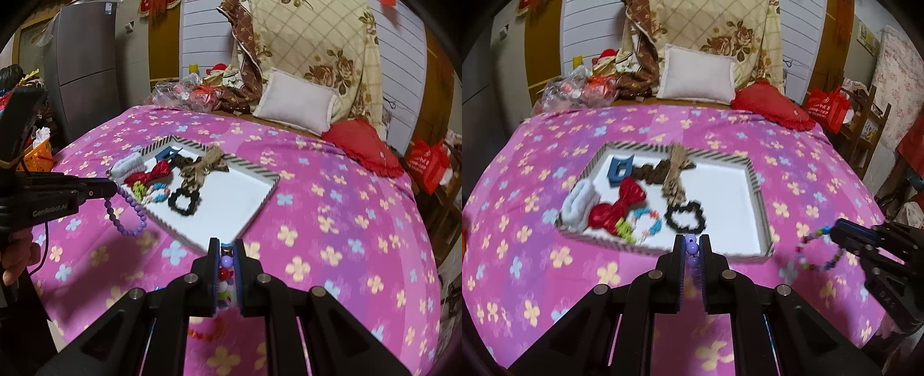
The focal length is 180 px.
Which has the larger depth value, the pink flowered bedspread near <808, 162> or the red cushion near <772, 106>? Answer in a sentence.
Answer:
The red cushion is further away.
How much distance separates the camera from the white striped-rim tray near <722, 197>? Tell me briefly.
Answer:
Around 0.334 meters.
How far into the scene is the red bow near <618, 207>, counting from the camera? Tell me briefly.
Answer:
About 0.260 meters from the camera.
